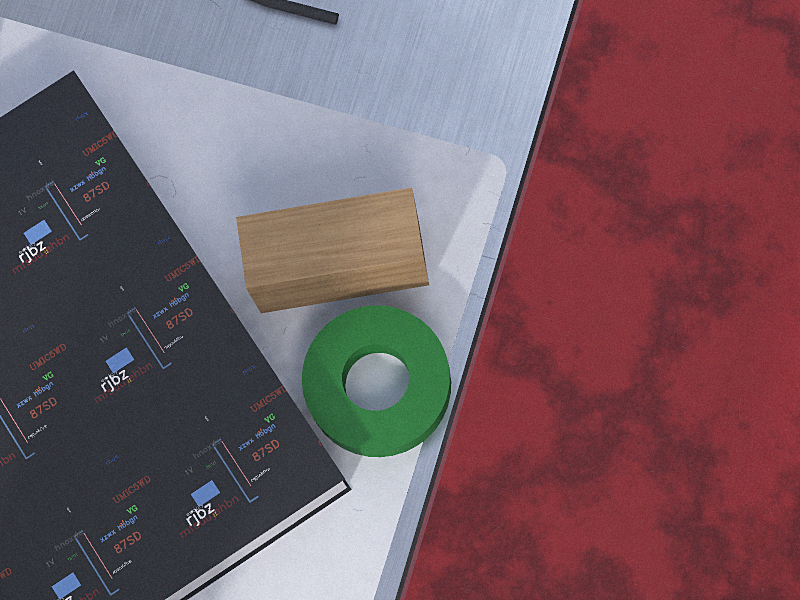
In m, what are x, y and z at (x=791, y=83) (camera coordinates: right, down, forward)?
(0.338, -0.187, 1.689)

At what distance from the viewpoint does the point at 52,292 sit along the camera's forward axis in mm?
929

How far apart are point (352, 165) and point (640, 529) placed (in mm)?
720

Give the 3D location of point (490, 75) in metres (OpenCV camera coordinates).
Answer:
(0.045, -0.112, 0.979)

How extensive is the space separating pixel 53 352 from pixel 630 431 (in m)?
0.794

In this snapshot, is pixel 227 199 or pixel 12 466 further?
pixel 227 199

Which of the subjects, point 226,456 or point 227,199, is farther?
point 227,199

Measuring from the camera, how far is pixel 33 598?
895mm

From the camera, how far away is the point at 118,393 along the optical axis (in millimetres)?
915

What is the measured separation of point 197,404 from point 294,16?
8.39 inches

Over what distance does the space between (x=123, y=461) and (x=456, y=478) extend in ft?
2.443

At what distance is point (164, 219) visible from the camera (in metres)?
0.934

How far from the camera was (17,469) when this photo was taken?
910 millimetres

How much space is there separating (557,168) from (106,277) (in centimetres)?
81.1

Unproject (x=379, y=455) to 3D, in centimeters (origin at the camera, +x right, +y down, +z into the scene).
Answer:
(-1.0, 7.4, 93.1)

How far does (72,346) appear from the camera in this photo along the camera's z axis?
922 millimetres

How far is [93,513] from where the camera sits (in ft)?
2.961

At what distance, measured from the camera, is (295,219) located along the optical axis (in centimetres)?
91.3

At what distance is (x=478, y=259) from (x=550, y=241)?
2.363ft

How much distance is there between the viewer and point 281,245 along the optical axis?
910mm
